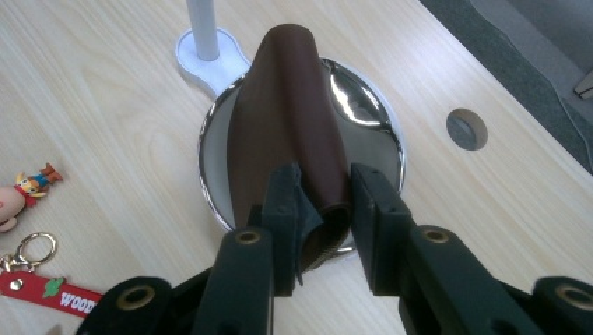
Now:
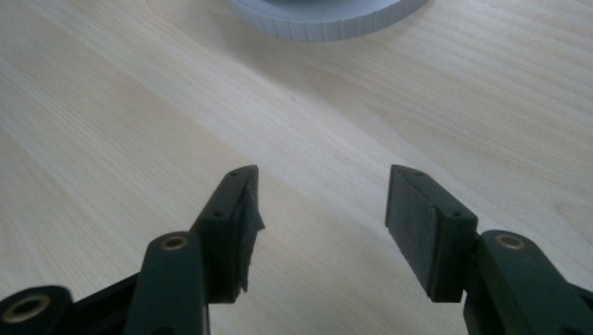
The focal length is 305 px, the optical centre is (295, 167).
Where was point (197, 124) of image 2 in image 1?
hidden
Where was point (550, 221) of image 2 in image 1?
out of view
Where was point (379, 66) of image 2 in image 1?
[313, 296]
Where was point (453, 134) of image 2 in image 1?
out of view
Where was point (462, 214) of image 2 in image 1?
on the gripper
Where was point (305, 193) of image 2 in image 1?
out of view
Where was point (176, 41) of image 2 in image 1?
[167, 211]
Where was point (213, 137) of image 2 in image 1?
hidden
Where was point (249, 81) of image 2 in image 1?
hidden
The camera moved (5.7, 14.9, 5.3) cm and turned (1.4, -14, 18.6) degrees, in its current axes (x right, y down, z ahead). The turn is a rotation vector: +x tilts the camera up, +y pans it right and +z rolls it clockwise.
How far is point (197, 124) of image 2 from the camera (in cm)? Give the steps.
Match in image 1: hidden, so can't triangulate
Depth by eye: about 18.3 cm
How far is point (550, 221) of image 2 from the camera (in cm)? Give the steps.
Match in image 1: out of view, so can't triangulate
Depth by eye: about 13.6 cm
